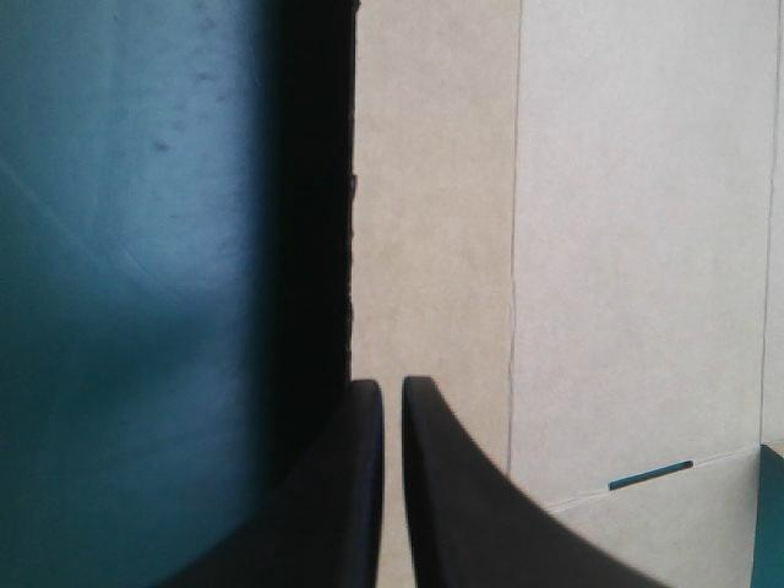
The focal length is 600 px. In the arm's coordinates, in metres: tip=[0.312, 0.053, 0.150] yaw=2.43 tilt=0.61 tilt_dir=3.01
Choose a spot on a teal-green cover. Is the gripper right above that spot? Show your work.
Teal-green cover: at (136, 245)
Spot straight below the gripper: (260, 358)
Error right in the image ~ -0.034 m
Error up in the image ~ 0.037 m
Image right, in the arm's axes = (cos(yaw), sin(yaw)) = (cos(2.43), sin(2.43)) = (-0.757, 0.653)
Image up, in the arm's axes = (-sin(yaw), cos(yaw)) = (-0.653, -0.757)
Move = error right * image right + error up * image up = -0.034 * (-0.757, 0.653) + 0.037 * (-0.653, -0.757) = (0.002, -0.050) m
New position = tip + move = (0.312, 0.053) + (0.002, -0.050) = (0.314, 0.003) m
Length of the move = sqrt(0.002**2 + (-0.050)**2) = 0.050 m
Lined up (within 0.02 m)? 0.050 >= 0.02, so no
